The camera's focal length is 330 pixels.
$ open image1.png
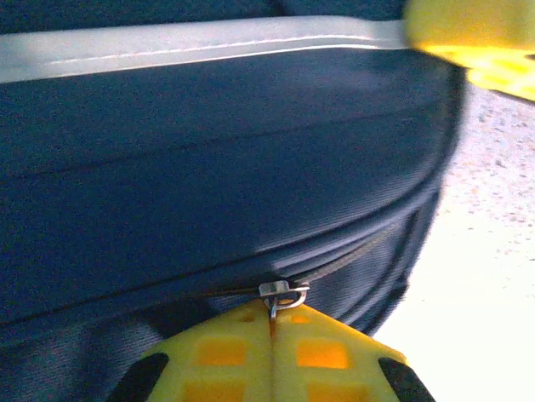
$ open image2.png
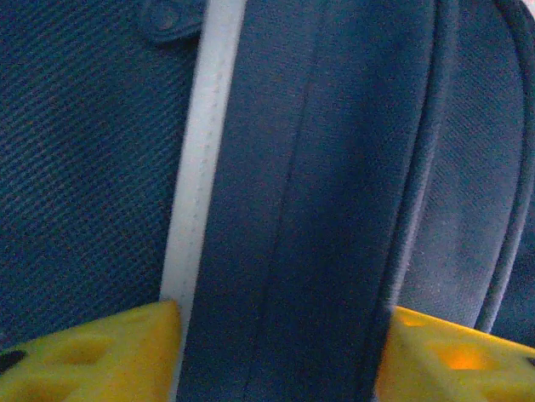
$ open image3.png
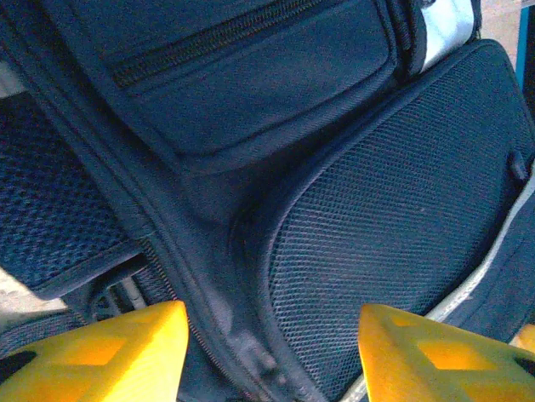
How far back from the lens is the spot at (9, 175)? 0.106 metres
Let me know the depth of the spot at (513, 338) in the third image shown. 0.255 metres
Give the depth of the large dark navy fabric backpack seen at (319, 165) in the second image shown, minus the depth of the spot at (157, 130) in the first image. 0.021 metres
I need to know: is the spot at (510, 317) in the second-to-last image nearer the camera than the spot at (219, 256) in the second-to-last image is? Nope
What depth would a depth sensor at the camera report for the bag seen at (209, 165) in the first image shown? 0.077 metres
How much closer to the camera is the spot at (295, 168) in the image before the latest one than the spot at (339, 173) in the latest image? 0.039 metres
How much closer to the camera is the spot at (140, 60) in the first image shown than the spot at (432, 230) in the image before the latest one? 0.030 metres
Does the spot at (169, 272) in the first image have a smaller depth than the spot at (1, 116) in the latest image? Yep
